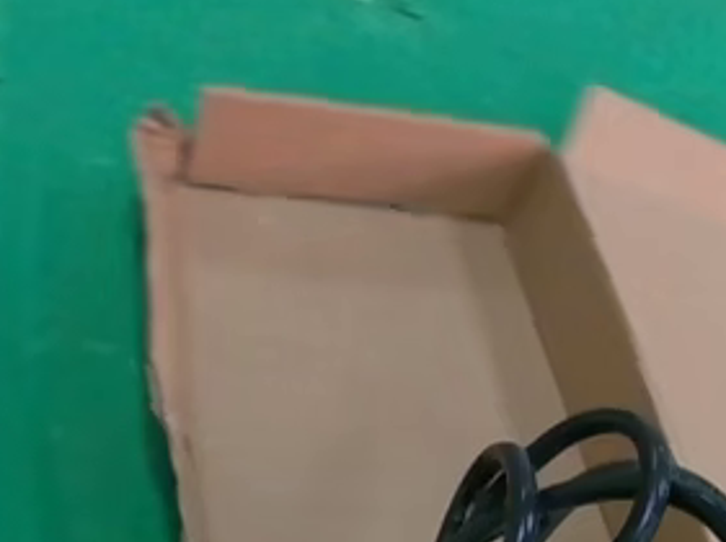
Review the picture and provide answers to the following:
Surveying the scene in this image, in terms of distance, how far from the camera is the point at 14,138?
0.47m

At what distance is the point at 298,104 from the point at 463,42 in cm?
21.4

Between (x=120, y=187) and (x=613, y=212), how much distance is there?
23.7 centimetres

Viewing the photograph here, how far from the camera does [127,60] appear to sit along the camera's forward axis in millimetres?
540

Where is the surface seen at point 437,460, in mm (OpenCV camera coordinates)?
(31, 82, 434)

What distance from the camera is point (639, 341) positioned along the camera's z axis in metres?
0.45

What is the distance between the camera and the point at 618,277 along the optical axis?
1.551 feet

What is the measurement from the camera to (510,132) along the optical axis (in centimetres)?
51.1

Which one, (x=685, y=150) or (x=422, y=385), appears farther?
(x=685, y=150)

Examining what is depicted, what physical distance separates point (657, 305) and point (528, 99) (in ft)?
0.65

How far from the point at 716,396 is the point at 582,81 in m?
0.27

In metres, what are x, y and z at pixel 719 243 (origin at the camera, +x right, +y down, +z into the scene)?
(0.189, -0.013, 0.569)

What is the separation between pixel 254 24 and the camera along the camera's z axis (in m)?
0.60

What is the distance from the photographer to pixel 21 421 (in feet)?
1.24

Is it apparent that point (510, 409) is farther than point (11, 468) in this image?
Yes

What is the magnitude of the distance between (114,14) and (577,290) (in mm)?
291

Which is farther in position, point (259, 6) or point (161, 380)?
point (259, 6)

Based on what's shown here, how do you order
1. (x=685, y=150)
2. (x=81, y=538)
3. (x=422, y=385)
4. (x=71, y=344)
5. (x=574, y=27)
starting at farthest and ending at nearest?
(x=574, y=27)
(x=685, y=150)
(x=422, y=385)
(x=71, y=344)
(x=81, y=538)

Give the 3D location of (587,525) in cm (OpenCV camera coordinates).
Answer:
(9.5, 10.9, 43.4)

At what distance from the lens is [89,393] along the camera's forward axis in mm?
398

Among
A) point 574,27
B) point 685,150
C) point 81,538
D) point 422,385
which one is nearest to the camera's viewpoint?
point 81,538

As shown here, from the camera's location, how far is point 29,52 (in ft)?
1.70

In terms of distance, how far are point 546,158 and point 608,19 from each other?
248 mm
